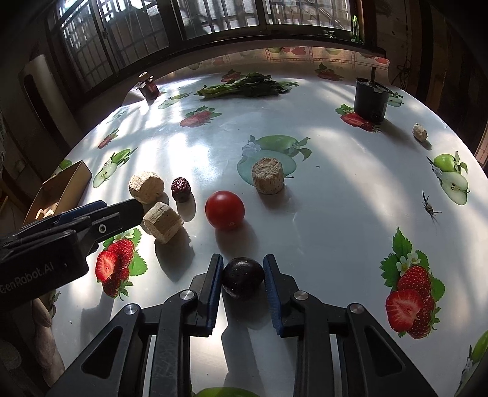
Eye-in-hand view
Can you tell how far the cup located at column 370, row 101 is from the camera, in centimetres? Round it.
Depth: 20 centimetres.
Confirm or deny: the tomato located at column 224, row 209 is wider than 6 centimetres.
No.
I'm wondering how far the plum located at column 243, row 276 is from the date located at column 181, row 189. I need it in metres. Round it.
Looks like 0.10 metres.
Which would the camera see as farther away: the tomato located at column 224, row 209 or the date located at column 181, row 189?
The date is the farther one.
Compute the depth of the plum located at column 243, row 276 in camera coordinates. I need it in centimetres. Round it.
It's 10 centimetres away.
